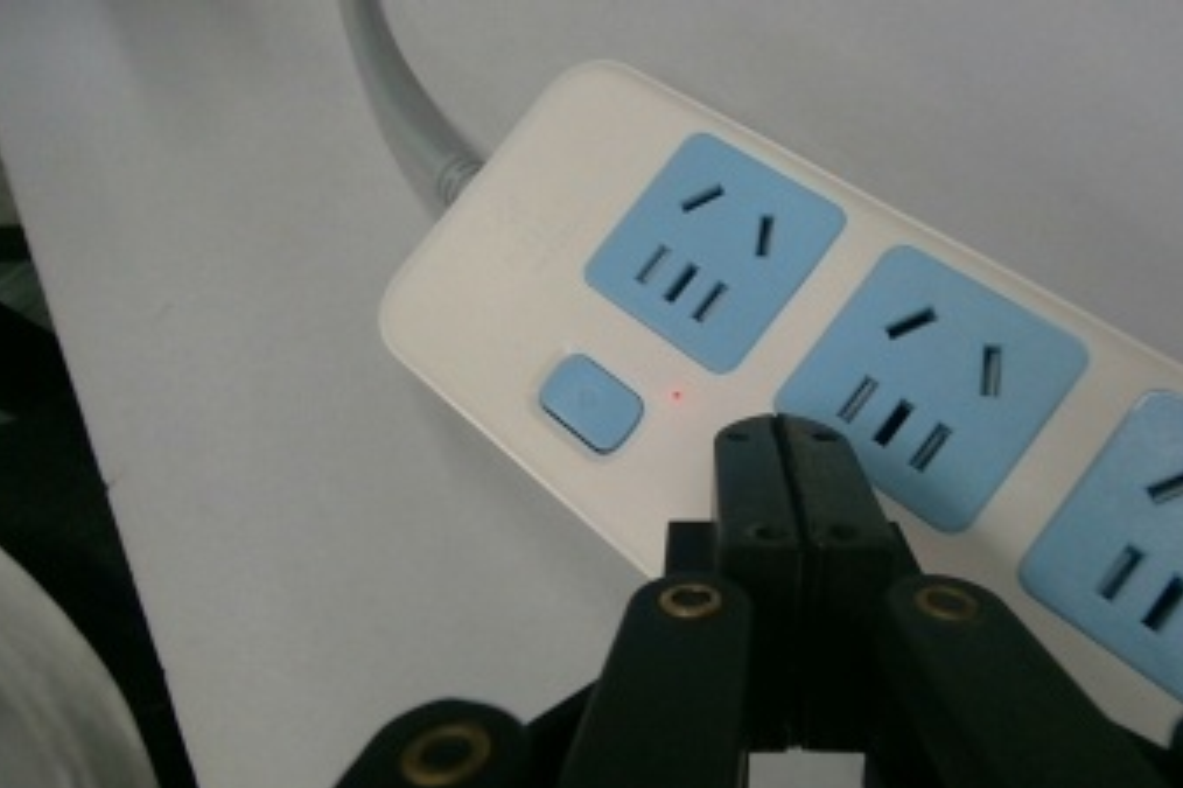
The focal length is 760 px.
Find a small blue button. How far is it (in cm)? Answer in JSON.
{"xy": [589, 401], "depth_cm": 12.7}
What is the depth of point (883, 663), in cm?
6.8
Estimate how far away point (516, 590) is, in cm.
15.3
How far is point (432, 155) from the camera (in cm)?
17.1
